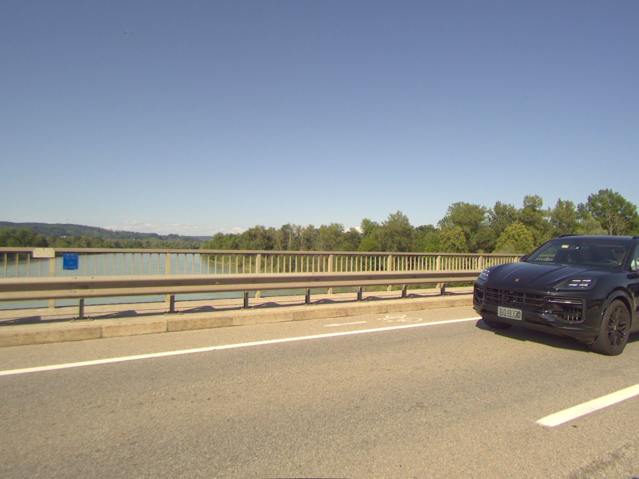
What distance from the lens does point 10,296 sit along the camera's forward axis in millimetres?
5196

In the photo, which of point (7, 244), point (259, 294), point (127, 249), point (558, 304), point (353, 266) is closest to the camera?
point (558, 304)

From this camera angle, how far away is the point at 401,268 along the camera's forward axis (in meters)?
10.8

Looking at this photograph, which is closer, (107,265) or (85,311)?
(85,311)

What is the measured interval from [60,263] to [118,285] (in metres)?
1.73

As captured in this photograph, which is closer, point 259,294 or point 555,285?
point 555,285

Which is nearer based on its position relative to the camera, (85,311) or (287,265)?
(85,311)

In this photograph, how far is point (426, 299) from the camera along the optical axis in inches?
357

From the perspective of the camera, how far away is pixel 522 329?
644cm

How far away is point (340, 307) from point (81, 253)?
15.8 feet

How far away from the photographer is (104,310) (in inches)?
249

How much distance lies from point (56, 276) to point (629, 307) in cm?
831

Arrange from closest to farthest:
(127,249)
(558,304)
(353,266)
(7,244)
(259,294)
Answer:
1. (558,304)
2. (7,244)
3. (127,249)
4. (259,294)
5. (353,266)

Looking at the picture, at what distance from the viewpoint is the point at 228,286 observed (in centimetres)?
676

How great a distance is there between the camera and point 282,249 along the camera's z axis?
8.88 metres

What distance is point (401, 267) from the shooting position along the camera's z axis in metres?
10.8

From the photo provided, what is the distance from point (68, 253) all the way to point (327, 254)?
537 cm

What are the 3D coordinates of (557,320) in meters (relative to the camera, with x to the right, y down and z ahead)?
(3.40, 1.11, 5.70)

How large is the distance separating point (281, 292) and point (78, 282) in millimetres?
4276

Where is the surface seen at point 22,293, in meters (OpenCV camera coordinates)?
(-4.00, 0.70, 5.19)

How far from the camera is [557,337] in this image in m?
6.48

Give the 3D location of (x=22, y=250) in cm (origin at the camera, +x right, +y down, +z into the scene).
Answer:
(-488, 18, 636)

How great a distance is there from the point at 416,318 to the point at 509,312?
1875 millimetres
